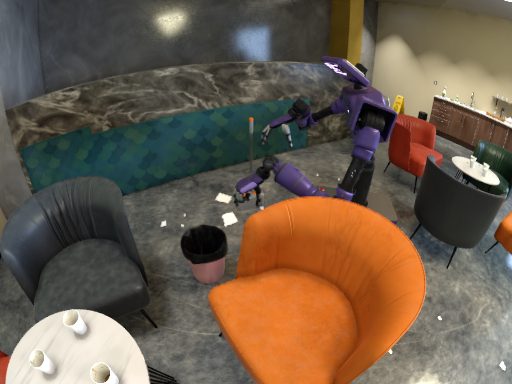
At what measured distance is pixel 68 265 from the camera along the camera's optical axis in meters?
1.058

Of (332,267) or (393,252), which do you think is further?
(332,267)

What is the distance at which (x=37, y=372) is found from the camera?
450 mm

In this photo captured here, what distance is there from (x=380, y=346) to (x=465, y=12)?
6.833m

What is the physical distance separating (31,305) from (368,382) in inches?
86.85

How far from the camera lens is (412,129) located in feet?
9.000

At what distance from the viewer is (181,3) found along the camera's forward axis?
304.1 cm

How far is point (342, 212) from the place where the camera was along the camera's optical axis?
1011mm

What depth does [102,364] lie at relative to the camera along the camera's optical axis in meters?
0.506

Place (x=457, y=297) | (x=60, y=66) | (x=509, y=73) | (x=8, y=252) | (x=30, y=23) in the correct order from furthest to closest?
(x=509, y=73) > (x=60, y=66) > (x=30, y=23) > (x=457, y=297) > (x=8, y=252)

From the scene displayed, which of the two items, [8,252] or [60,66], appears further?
[60,66]

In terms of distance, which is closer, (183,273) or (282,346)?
(282,346)

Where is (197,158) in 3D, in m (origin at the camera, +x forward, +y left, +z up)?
(2.671, 0.640, 0.366)

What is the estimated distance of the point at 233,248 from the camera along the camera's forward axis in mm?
1814

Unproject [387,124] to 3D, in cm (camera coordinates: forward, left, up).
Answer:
(119.1, -71.0, 36.5)

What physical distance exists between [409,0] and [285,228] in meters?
6.735

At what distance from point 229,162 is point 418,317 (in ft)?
8.063

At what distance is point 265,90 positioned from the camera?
273.0 cm

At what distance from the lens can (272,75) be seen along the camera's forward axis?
2.679 m

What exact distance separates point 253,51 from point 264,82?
197.7cm

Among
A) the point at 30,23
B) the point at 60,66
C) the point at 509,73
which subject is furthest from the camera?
the point at 509,73

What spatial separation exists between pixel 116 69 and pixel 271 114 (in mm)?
2473

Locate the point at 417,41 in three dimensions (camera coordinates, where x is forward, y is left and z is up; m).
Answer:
(4.594, -4.081, 3.803)
